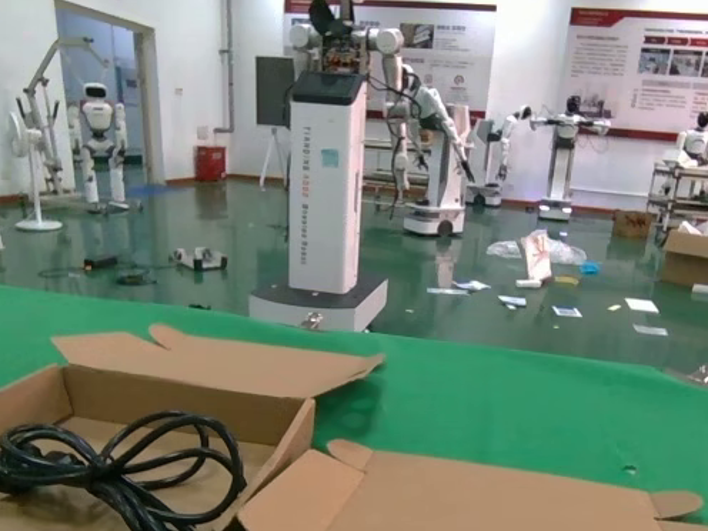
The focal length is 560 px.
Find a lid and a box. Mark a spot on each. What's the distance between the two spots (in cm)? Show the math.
Lid: pixel (226, 364), depth ~ 63.4 cm
Box: pixel (120, 377), depth ~ 51.3 cm
Offset in the image plane ~ 5.8 cm
Depth offset = 63.4 - 51.3 = 12.1 cm
Total distance = sqrt(offset in the image plane**2 + depth offset**2) = sqrt(5.8**2 + 12.1**2) = 13.4 cm
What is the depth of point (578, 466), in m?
0.514
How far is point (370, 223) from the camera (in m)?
5.813
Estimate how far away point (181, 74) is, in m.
6.389
